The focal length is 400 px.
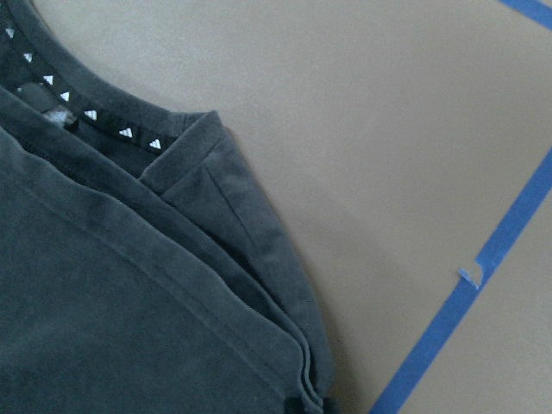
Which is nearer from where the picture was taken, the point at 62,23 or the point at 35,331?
the point at 35,331

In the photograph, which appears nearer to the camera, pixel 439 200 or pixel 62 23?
pixel 439 200

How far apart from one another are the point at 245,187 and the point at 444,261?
0.327ft

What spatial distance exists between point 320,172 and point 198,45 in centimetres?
9.6

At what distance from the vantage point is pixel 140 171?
20.3cm

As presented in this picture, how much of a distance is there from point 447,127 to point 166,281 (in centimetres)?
15.3

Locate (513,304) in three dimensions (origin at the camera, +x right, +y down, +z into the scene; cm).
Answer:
(10.6, 4.4, 17.8)

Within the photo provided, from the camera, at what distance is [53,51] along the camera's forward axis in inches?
8.68

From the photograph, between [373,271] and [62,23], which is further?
[62,23]

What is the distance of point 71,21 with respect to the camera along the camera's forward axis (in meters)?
0.226

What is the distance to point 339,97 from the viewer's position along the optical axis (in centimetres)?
20.1

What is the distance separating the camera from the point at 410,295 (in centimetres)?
18.3

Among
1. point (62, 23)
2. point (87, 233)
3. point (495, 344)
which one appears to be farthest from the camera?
point (62, 23)

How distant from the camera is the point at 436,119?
19.4 centimetres

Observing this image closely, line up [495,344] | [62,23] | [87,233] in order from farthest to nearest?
1. [62,23]
2. [87,233]
3. [495,344]

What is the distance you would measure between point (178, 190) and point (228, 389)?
95mm

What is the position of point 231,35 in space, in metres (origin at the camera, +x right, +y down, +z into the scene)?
(-0.024, -0.091, 0.213)

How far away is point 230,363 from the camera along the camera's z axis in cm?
17.8

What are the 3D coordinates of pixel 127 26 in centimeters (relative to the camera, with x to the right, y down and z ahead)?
(-8.3, -10.0, 22.1)

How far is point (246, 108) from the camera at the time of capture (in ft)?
0.674

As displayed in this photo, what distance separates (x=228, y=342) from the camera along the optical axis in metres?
0.180

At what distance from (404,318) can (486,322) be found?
3.6cm

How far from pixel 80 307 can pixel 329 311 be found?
4.70 inches
